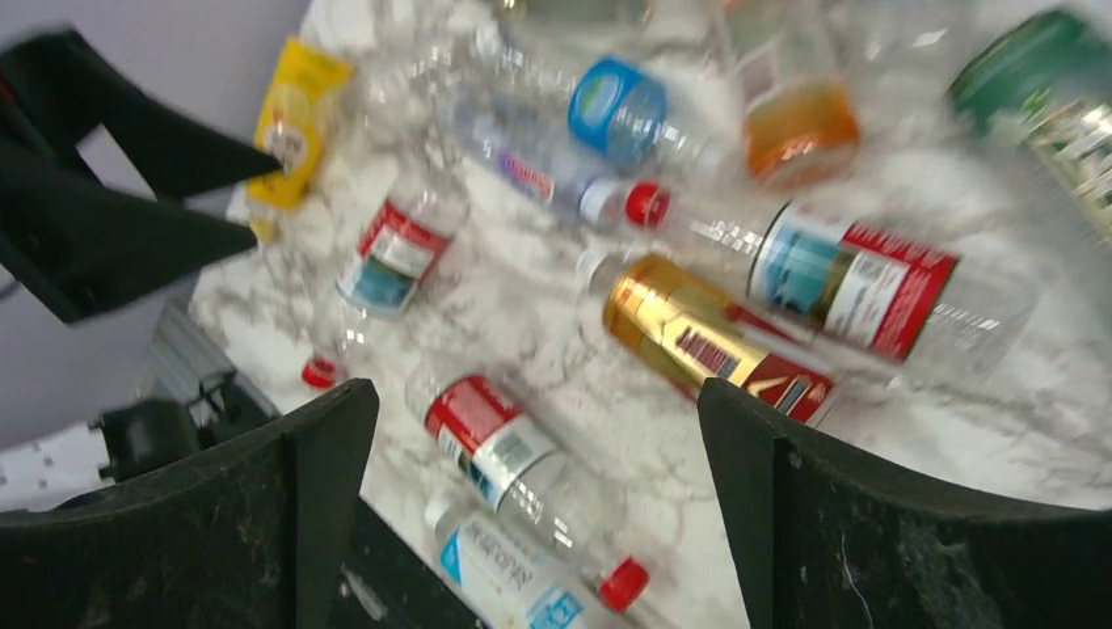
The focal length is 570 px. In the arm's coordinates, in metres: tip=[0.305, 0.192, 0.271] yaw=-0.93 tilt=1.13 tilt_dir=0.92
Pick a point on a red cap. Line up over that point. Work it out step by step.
Red cap: at (619, 590)
Going straight down, the gripper lands at: (746, 407)
Gap right in the image: about -0.074 m
Gap up in the image: about -0.112 m
Image right, in the arm's axes = (cos(yaw), sin(yaw)) = (cos(-0.93), sin(-0.93)) = (0.598, -0.802)
Image up, in the arm's axes = (-sin(yaw), cos(yaw)) = (0.802, 0.598)
Move = gap right * image right + gap up * image up = -0.074 * (0.598, -0.802) + (-0.112) * (0.802, 0.598) = (-0.134, -0.008) m
Goal = tip + move = (0.305, 0.192) + (-0.134, -0.008) = (0.171, 0.184) m
Length of the move = sqrt((-0.134)^2 + (-0.008)^2) = 0.134 m
Lined up before the move (within 0.02 m)? 0.134 >= 0.02, so no
